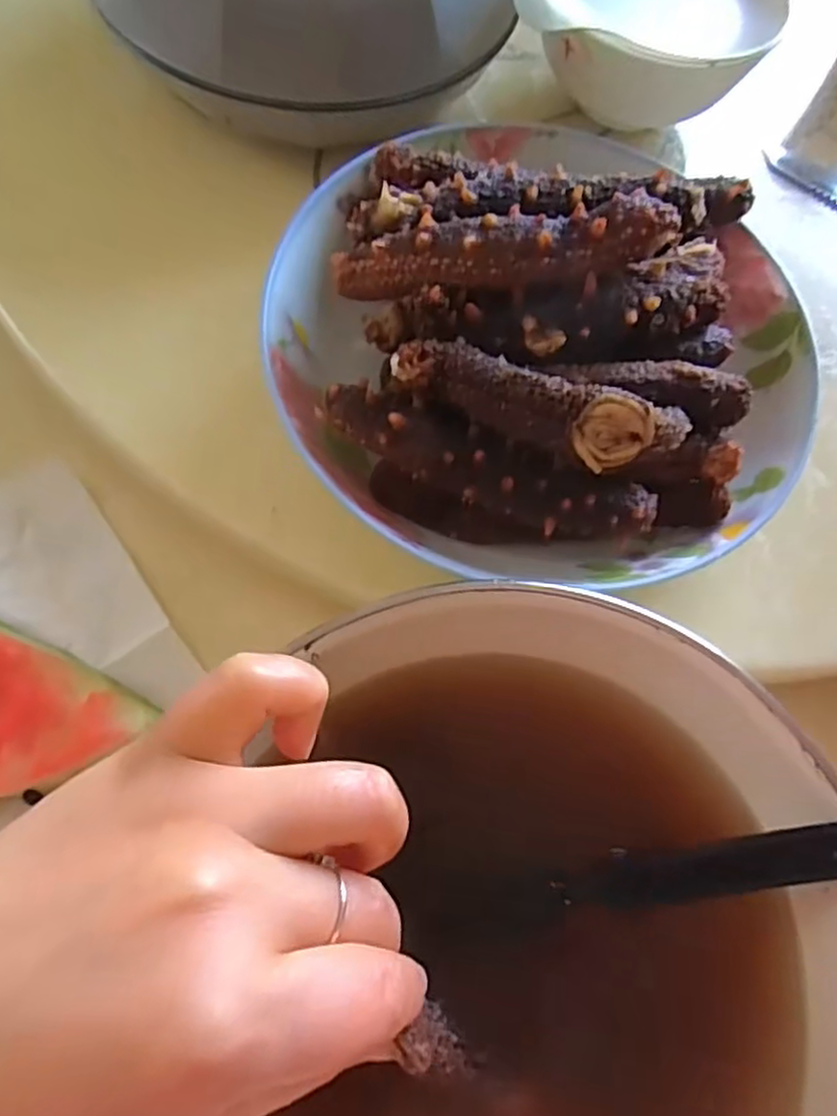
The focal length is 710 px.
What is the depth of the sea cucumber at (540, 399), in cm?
21.5
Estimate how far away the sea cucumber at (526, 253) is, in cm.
22.3
